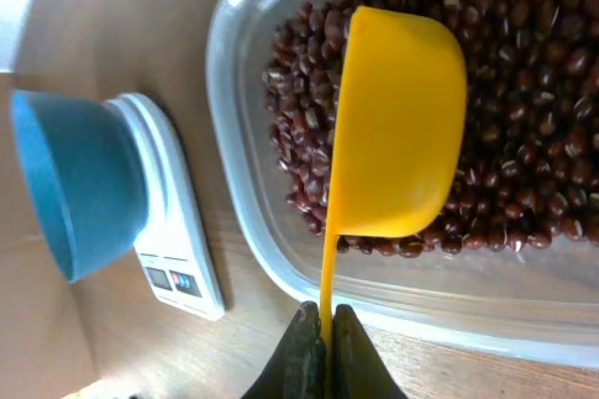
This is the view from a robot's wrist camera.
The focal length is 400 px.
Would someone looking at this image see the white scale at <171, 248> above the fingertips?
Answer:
Yes
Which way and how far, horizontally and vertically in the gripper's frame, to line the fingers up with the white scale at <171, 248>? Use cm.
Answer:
15 centimeters to the left, 15 centimeters down
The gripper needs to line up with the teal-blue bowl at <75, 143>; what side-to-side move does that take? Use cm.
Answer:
19 centimeters to the left
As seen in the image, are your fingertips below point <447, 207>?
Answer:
Yes
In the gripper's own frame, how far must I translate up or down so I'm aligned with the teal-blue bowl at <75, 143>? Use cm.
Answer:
3 centimeters down
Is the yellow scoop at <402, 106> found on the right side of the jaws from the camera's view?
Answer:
Yes
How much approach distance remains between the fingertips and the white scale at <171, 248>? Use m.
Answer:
0.24 meters
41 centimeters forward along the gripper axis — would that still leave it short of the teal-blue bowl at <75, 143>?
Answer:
No
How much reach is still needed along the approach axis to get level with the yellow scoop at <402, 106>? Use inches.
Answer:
1 inch
